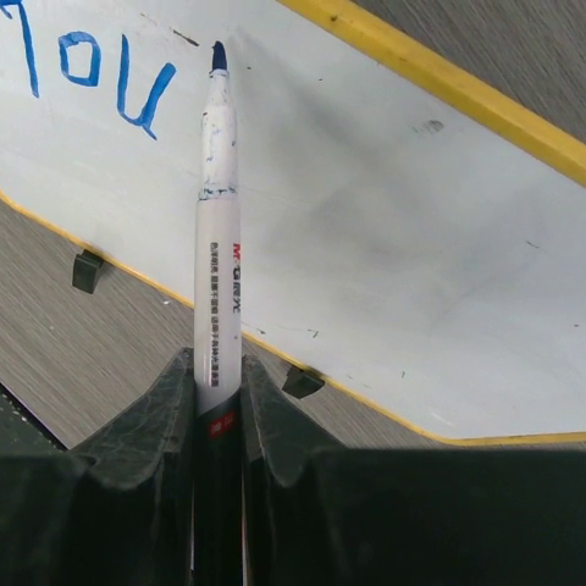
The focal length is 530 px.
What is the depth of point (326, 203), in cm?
16.0
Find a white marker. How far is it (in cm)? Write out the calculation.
Position in the image: (215, 316)
Edge pixels: (217, 43), (217, 404)
Apparent span = 404 - 43 = 361 px
Physical span ~ 8.0 cm
Depth = focal length * physical span / apparent span = 530 * 8.0 / 361 = 11.7 cm
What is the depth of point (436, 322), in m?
0.192
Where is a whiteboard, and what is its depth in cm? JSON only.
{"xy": [481, 299], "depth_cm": 16.6}
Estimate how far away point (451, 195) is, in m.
0.133
